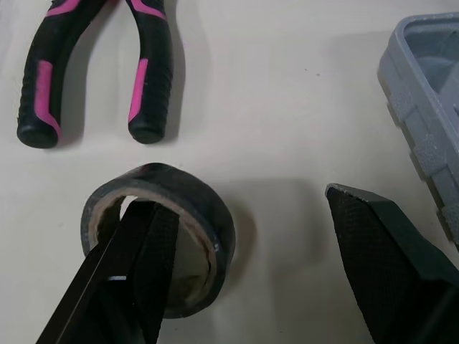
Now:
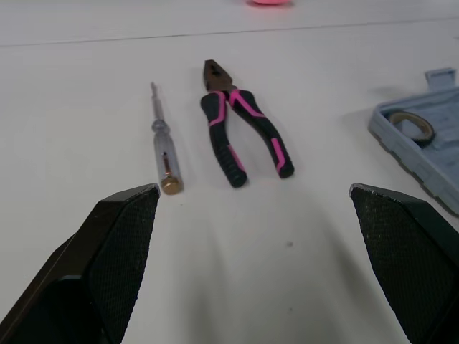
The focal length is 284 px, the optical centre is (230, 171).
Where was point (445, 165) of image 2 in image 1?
out of view
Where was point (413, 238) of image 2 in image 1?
on the gripper
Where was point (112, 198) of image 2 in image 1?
on the gripper
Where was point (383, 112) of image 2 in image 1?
[414, 39]
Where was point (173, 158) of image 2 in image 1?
out of view
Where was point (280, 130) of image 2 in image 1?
[191, 47]
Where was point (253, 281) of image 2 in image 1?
out of view
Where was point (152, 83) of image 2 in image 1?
out of view
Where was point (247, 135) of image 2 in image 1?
[119, 46]
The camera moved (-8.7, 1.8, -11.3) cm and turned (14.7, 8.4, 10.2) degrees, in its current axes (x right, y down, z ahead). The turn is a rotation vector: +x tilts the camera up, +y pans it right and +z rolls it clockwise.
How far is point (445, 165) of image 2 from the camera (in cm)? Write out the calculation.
Match in image 1: out of view, so can't triangulate
Estimated depth: about 22.9 cm
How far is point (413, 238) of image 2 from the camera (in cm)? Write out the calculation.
Match in image 1: it moves with the camera, so can't triangulate
Estimated depth: about 6.9 cm
